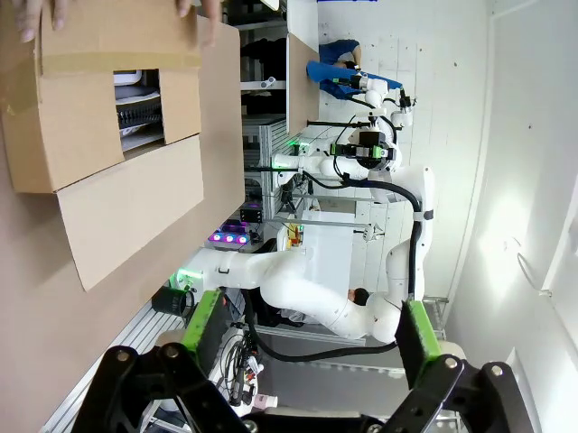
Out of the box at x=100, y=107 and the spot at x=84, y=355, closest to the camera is the box at x=100, y=107.
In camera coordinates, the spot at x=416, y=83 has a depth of 9 feet.
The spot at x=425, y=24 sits 8 feet from the camera.
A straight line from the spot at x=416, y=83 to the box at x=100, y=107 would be 10 feet long.
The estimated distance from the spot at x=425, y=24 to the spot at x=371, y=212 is 7 feet.
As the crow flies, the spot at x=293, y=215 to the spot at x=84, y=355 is 6 feet.
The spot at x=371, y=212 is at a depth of 11 feet.
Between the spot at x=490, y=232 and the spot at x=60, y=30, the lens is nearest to the spot at x=60, y=30.
